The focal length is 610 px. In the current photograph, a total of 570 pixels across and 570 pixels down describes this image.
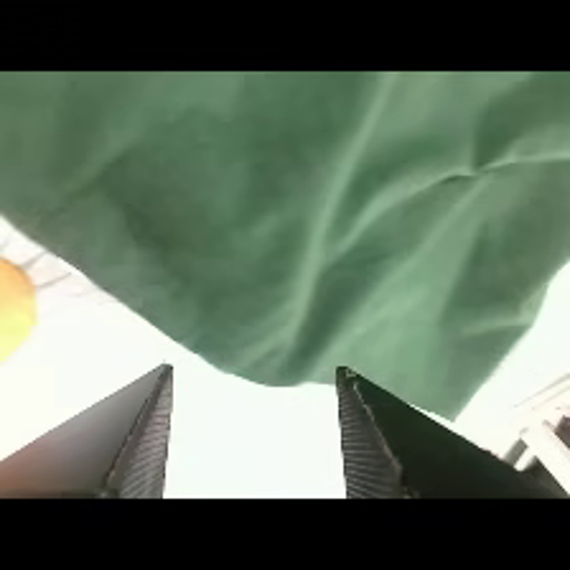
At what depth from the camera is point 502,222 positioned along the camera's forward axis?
28.8cm

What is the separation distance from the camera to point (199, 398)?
0.708 feet

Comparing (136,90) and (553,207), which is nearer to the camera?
(136,90)

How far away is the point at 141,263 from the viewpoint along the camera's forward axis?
16.3cm

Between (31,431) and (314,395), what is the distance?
12.9 cm

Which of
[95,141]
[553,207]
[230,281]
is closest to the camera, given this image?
[95,141]

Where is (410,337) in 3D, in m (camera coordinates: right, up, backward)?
(0.071, -0.021, -0.299)

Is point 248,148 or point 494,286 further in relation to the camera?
point 494,286

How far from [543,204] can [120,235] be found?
9.07 inches

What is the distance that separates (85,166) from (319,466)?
0.229m

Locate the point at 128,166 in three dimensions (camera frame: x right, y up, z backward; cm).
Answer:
(-3.2, 3.0, -14.4)

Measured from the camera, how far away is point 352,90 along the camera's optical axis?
17.3 cm

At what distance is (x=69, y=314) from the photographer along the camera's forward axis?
0.158m

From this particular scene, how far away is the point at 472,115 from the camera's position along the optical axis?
0.725ft

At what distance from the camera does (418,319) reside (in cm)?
29.2

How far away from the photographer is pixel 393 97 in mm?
188

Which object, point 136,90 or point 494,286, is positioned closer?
point 136,90

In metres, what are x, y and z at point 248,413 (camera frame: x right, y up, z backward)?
(-0.007, -0.047, -0.242)

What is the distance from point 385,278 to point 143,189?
0.377 ft

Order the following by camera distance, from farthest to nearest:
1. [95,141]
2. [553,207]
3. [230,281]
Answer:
[553,207] > [230,281] > [95,141]

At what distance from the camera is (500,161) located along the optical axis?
25.1cm

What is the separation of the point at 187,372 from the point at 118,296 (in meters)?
0.048

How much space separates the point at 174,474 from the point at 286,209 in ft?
0.378
